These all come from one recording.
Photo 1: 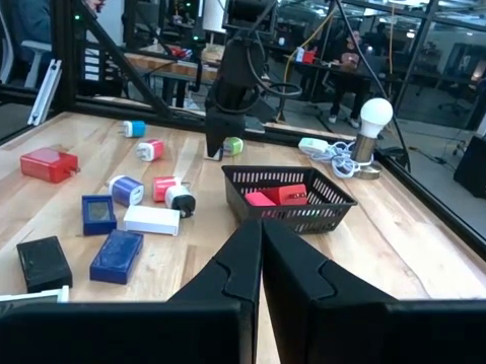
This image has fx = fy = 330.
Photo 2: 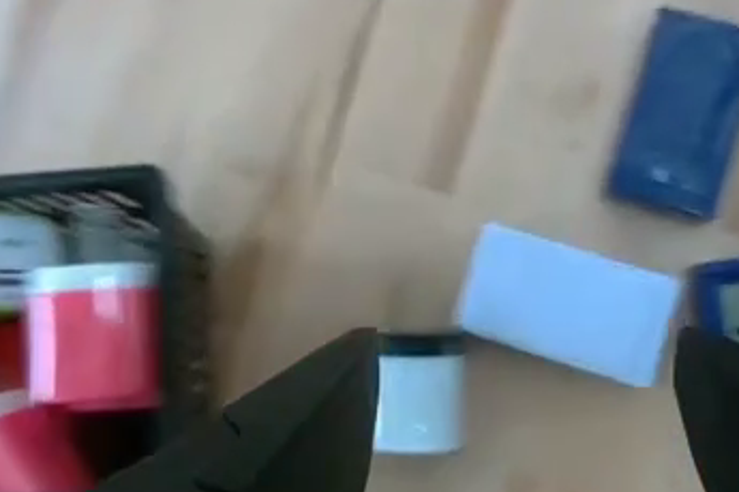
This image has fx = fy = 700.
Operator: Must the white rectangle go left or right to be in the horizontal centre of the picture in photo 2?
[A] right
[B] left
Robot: [B] left
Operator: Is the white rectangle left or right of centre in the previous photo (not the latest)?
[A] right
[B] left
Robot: [B] left
